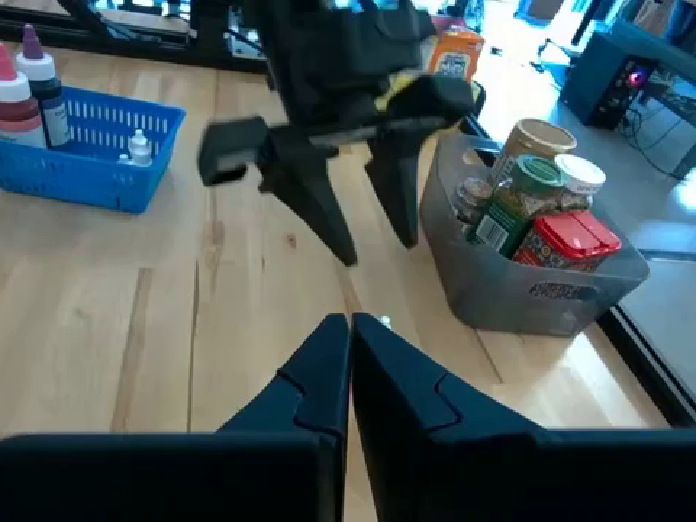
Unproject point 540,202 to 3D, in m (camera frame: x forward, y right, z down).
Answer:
(0.398, 0.157, -0.048)

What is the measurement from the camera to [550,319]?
39.9cm

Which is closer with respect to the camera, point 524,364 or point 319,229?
point 319,229

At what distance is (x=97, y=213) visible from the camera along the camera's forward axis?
39.6 centimetres

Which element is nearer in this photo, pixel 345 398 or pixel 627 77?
pixel 345 398

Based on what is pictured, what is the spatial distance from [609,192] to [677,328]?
1.00 meters

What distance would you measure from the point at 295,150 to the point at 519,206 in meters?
0.22

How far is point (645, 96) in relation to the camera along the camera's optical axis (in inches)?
130.04

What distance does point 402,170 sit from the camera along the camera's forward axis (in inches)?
12.14

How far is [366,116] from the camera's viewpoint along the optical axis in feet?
0.98

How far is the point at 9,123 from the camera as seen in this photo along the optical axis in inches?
13.63

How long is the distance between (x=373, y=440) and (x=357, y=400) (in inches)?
0.47

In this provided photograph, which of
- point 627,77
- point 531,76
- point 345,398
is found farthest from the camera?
point 531,76

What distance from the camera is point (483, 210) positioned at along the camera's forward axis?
0.43 meters

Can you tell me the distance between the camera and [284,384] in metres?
0.07

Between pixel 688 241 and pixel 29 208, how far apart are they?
284.1 cm

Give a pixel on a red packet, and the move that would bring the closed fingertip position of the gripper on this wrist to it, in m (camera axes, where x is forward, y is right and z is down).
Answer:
[566, 239], offset (0.271, 0.167, -0.034)

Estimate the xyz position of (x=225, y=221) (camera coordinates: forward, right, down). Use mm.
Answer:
(429, -113, -37)

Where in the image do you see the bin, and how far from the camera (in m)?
(534,283), 0.362 m
